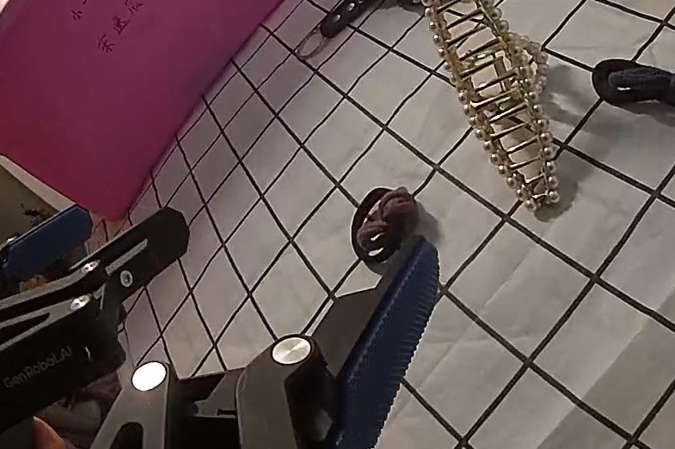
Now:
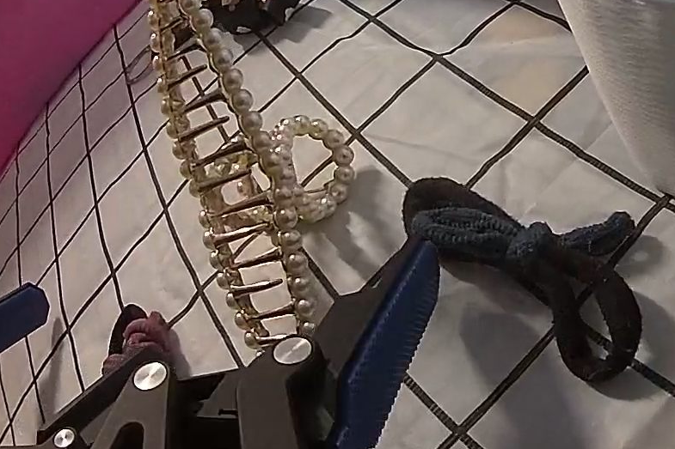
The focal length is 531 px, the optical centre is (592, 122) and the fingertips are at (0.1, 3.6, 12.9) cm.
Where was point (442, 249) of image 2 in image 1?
[629, 92]
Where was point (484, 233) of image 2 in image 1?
[654, 76]
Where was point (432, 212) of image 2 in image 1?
[617, 73]
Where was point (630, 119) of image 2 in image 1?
out of view
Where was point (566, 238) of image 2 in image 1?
out of view
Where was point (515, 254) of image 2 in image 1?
out of view
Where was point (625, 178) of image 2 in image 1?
out of view
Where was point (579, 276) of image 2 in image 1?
out of view
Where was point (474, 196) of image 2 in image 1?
[638, 64]
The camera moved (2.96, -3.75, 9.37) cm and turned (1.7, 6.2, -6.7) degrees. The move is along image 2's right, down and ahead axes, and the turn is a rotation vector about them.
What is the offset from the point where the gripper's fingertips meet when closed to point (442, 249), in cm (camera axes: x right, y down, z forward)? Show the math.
Same point in image 1: (629, 92)
Lens distortion: small
Without the rotation = (629, 92) rotated by (-1.7, -6.2, 6.7) degrees = (574, 109)
Disparity in y = 109 - 249 = -140 px
Pixels from centre = 109 - 122 = -13 px
Depth = (focal length · move down - pixels from centre · move ahead) / disparity = (531 · (-3.75) - (-13) · 9.37) / (-140) = (-1991.25 - (-121.81)) / (-140) = -1869.44 / (-140) = 13.4 cm
Right of the camera ≈ -4.0 cm
Down from the camera ≈ 3.4 cm
From the fingertips = (right, down, depth) - fingertips = (-4.0, 3.4, 13.4) - (0.1, 3.6, 12.9) = (-4.1, -0.2, 0.5) cm
Between the fingers? maybe
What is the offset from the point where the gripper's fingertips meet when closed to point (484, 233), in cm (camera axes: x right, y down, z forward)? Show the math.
Same point in image 1: (654, 76)
Lens distortion: small
Without the rotation = (654, 76) rotated by (-1.7, -6.2, 6.7) degrees = (600, 96)
Disparity in y = 96 - 233 = -137 px
Pixels from centre = 96 - 122 = -26 px
Depth = (focal length · move down - pixels from centre · move ahead) / disparity = (531 · (-3.75) - (-26) · 9.37) / (-137) = (-1991.25 - (-243.62)) / (-137) = -1747.63 / (-137) = 12.8 cm
Right of the camera ≈ -2.7 cm
Down from the camera ≈ 2.8 cm
From the fingertips = (right, down, depth) - fingertips = (-2.7, 2.8, 12.8) - (0.1, 3.6, 12.9) = (-2.8, -0.8, -0.1) cm
Between the fingers? maybe
